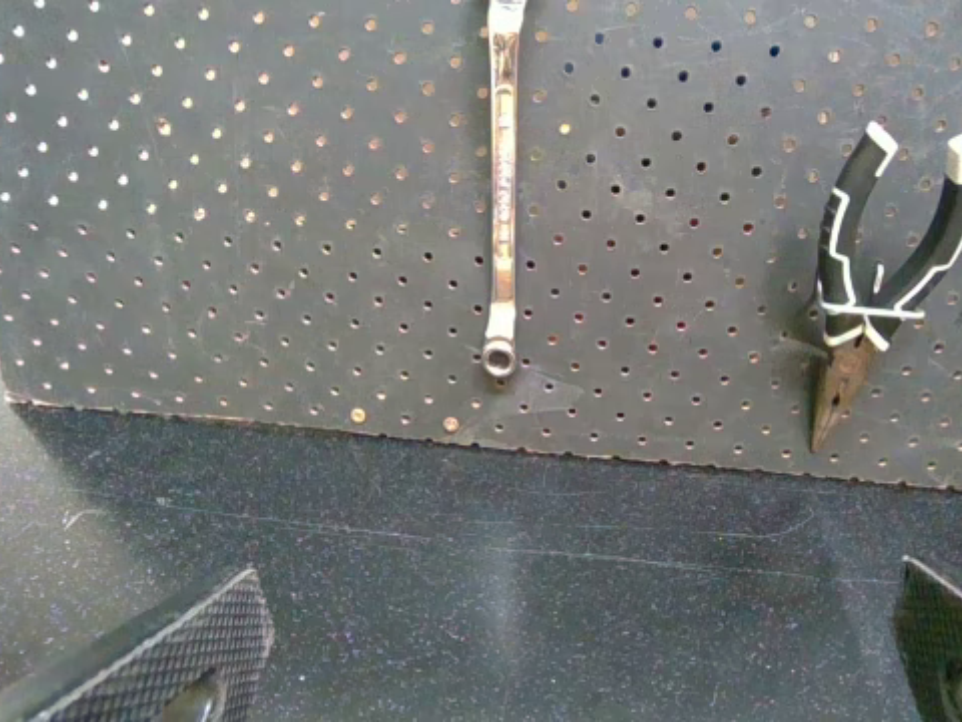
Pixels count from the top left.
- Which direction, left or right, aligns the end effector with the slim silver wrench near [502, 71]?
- left
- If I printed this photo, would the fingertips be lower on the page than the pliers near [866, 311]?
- yes
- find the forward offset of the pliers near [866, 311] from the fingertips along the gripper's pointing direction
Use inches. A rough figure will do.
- 8 in
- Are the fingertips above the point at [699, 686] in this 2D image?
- yes
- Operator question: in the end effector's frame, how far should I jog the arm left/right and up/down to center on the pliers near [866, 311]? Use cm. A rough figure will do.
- 12 cm right / 3 cm down
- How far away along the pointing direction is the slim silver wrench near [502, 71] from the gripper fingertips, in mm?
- 238 mm
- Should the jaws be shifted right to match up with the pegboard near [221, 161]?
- no
